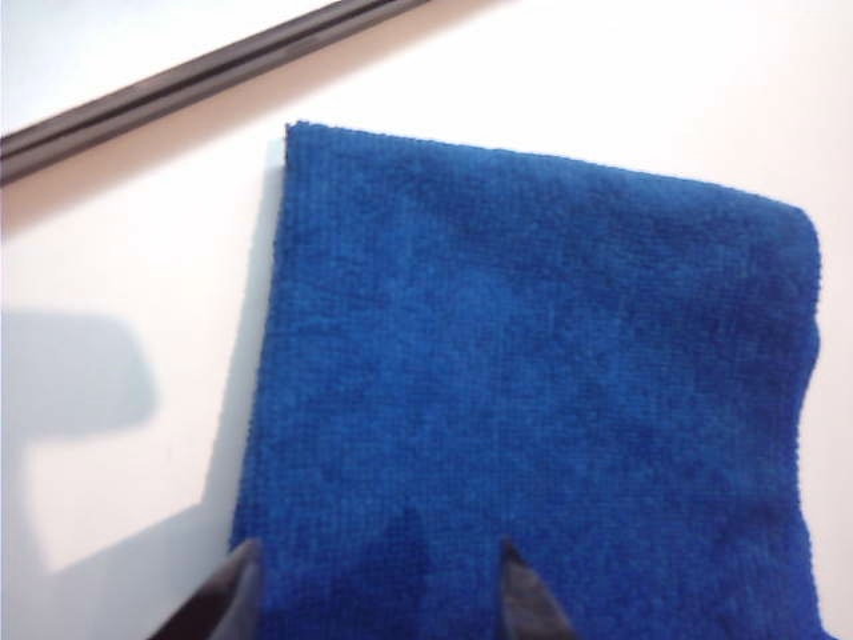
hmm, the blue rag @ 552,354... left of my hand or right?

right

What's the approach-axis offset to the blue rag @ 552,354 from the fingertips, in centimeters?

6.8

